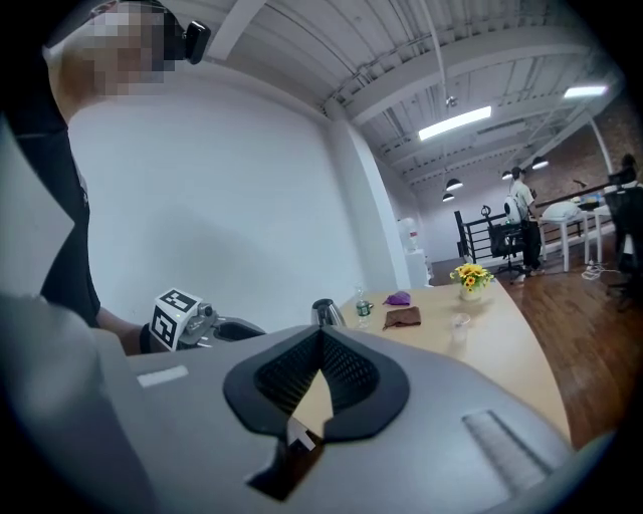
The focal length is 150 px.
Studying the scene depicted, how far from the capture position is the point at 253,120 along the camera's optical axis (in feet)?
2.726

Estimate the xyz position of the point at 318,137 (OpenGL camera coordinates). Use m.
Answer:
(-0.038, 1.240, -1.373)

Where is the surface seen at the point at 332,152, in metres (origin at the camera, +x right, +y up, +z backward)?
(0.104, 1.123, -1.483)

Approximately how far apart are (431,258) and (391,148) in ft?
13.678

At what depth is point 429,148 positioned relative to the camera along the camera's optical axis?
242.3 centimetres

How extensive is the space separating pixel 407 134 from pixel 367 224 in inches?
100.79

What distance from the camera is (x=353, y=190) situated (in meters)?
1.454

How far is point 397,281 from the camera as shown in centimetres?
135.7

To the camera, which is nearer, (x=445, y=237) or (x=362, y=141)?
(x=362, y=141)

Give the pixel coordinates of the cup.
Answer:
[461, 322]

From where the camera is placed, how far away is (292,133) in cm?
110.1

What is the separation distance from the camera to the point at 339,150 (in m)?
1.457

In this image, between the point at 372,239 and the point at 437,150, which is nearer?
the point at 372,239

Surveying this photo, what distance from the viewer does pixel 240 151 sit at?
0.742 metres

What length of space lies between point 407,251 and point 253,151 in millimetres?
2014

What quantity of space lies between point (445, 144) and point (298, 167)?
4.092m

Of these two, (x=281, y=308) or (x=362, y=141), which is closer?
(x=281, y=308)

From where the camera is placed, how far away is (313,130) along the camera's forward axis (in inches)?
52.83
